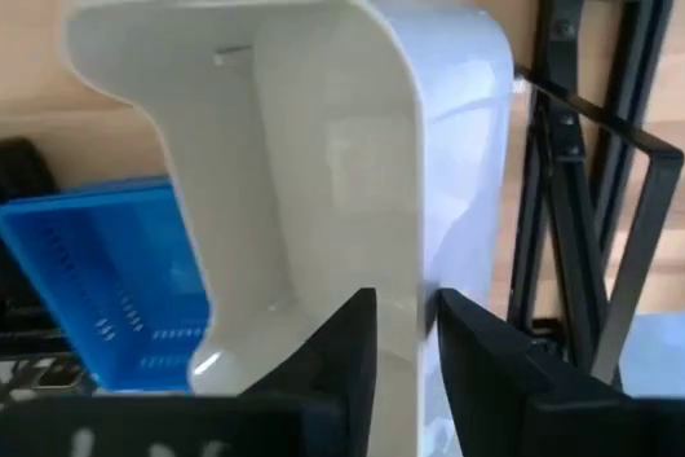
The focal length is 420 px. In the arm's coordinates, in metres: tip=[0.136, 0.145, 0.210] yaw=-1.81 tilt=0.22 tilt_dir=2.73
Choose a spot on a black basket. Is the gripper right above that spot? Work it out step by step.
Black basket: pixel (7, 329)
Where the gripper would land: (399, 89)
Gap right in the image ≈ -0.340 m
Gap up in the image ≈ -0.197 m
Image right, in the arm's axes = (cos(yaw), sin(yaw)) = (cos(-1.81), sin(-1.81)) = (-0.237, -0.972)
Image up, in the arm's axes = (-sin(yaw), cos(yaw)) = (0.972, -0.237)
Move = gap right × image right + gap up × image up = -0.340 × (-0.237, -0.972) + (-0.197) × (0.972, -0.237) = (-0.111, 0.377) m
Goal = tip + move = (0.136, 0.145) + (-0.111, 0.377) = (0.025, 0.522) m
Length of the move = √((-0.111)² + 0.377²) = 0.393 m
Lined up (within 0.02 m)? 0.393 ≥ 0.02, so no
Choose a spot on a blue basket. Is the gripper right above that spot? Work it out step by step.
Blue basket: pixel (96, 238)
Where the gripper would land: (399, 89)
Gap right in the image ≈ -0.248 m
Gap up in the image ≈ -0.117 m
Image right, in the arm's axes = (cos(yaw), sin(yaw)) = (cos(-1.81), sin(-1.81)) = (-0.237, -0.972)
Image up, in the arm's axes = (-sin(yaw), cos(yaw)) = (0.972, -0.237)
Move = gap right × image right + gap up × image up = -0.248 × (-0.237, -0.972) + (-0.117) × (0.972, -0.237) = (-0.055, 0.269) m
Goal = tip + move = (0.136, 0.145) + (-0.055, 0.269) = (0.081, 0.414) m
Length of the move = √((-0.055)² + 0.269²) = 0.275 m
Lined up (within 0.02 m)? 0.275 ≥ 0.02, so no
